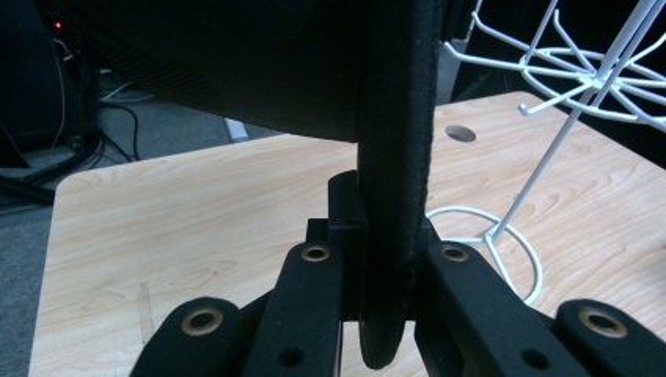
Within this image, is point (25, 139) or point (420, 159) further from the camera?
point (25, 139)

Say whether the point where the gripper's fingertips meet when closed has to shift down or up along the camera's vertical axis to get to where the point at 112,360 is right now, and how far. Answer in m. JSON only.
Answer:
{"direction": "down", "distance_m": 0.125}

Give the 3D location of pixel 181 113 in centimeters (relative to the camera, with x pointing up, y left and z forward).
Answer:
(34.1, 69.0, 154.5)

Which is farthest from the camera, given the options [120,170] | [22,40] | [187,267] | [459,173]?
[22,40]

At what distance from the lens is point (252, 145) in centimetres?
47.5

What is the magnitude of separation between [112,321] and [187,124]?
1.339 meters

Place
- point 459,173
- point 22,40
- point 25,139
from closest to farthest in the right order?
point 459,173 < point 22,40 < point 25,139

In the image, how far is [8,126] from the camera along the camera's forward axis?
1109mm

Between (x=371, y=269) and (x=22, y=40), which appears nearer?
(x=371, y=269)

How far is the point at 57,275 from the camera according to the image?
307mm

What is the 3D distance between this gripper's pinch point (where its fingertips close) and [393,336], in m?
0.042

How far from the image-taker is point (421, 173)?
65 millimetres

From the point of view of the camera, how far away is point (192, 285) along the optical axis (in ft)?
1.028

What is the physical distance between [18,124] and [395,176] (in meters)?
1.498

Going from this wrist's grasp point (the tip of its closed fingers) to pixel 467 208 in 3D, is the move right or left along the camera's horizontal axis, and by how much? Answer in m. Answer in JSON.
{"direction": "right", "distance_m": 0.154}

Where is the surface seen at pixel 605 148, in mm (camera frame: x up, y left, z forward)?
(66, -447, 555)

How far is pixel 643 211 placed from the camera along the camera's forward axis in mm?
447

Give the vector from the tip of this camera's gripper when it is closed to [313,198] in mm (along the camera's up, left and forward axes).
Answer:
(-4, 33, 295)

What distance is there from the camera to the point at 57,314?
28.2 centimetres

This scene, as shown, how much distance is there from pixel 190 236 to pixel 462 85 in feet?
5.149

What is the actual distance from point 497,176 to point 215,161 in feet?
1.255

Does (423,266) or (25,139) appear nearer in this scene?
(423,266)

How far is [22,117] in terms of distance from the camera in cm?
110.4

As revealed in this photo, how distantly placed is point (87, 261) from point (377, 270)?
0.347 m

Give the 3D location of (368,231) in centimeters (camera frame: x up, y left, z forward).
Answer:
(-1.0, -0.8, 7.8)

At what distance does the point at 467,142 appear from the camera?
0.532m

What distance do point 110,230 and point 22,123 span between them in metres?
1.131
